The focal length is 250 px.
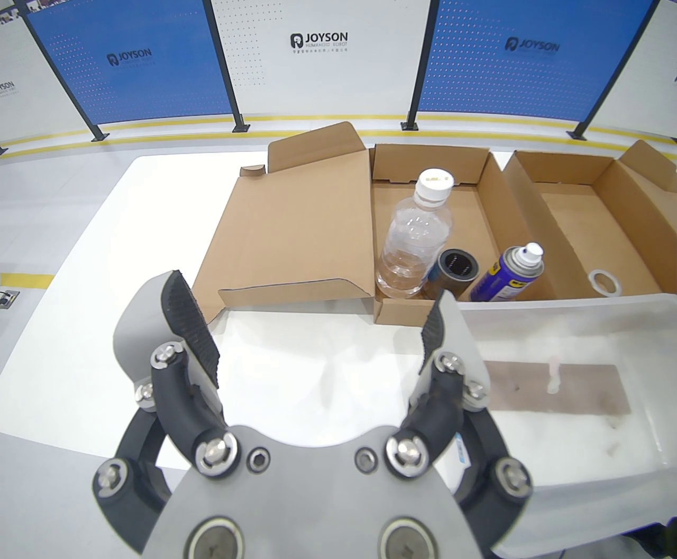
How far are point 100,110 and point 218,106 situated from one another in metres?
1.162

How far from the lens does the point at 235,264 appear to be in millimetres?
397

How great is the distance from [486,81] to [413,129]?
604 millimetres

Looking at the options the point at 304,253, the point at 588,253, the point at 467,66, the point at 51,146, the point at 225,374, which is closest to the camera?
the point at 225,374

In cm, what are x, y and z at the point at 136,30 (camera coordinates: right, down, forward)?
(-135.0, -184.5, 165.2)

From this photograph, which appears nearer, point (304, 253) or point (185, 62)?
point (304, 253)

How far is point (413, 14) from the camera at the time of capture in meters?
1.517

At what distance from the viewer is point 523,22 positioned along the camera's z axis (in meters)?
1.466

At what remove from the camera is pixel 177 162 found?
57.2 cm

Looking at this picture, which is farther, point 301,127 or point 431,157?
point 301,127

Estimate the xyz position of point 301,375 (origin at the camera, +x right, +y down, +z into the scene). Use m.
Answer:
(-0.023, 0.116, 0.317)

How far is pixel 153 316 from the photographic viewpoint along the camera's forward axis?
91 millimetres

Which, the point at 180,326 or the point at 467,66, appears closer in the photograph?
the point at 180,326

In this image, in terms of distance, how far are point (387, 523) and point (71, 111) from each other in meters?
3.713

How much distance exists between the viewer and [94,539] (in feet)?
0.766

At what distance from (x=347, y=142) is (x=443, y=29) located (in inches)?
77.84

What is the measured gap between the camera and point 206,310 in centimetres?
35.2

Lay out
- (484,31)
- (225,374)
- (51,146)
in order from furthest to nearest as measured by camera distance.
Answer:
(51,146) → (484,31) → (225,374)

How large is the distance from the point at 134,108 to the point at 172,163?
245.5cm

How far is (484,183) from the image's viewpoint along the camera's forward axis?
1.490 ft

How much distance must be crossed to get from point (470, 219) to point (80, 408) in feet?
2.134

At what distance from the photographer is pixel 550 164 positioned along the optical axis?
45.1 centimetres

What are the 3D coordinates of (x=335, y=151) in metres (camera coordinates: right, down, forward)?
(0.028, -0.243, 0.466)
